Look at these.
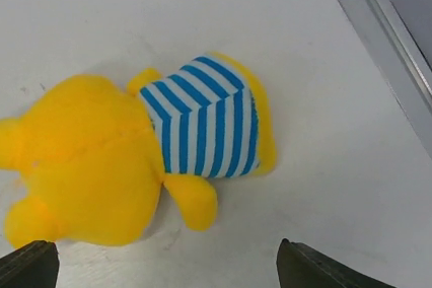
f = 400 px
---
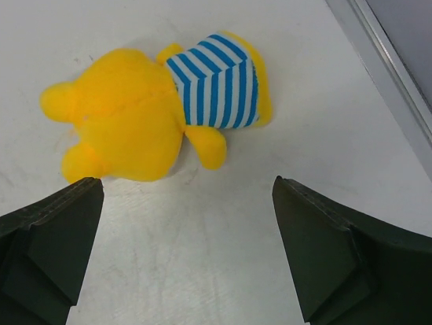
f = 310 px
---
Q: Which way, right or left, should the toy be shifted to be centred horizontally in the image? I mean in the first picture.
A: Right.
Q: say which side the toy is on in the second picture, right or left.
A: Left.
